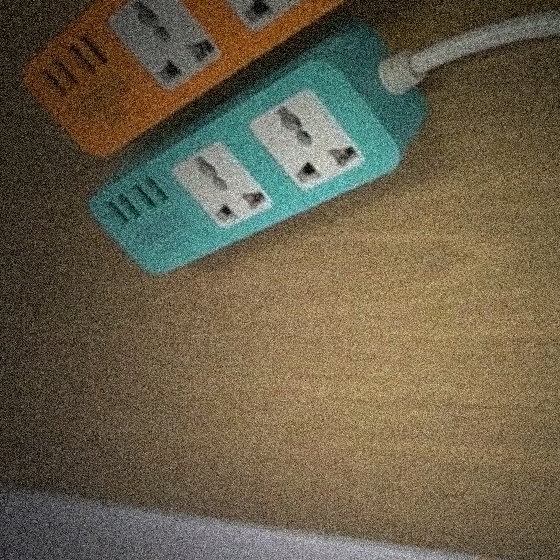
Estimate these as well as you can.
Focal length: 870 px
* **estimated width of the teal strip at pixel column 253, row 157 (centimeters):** 5
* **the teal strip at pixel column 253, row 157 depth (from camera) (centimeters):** 33
